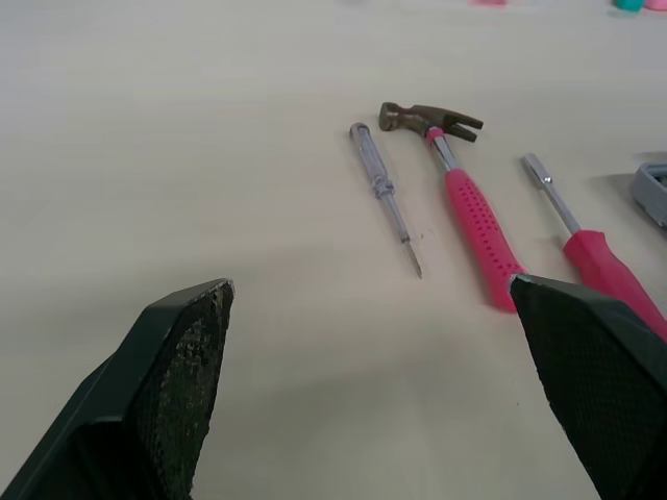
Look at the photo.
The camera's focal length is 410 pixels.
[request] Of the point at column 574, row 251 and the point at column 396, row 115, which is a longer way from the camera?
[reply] the point at column 396, row 115
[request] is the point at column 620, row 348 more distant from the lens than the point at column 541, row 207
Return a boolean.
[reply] false
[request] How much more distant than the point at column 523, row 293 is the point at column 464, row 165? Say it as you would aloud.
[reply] eighteen centimetres
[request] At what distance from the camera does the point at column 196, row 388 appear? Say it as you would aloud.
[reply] eight centimetres
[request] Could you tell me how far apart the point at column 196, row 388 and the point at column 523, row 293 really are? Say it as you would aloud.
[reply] seven centimetres
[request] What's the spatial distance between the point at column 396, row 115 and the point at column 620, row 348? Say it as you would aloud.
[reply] twenty-six centimetres
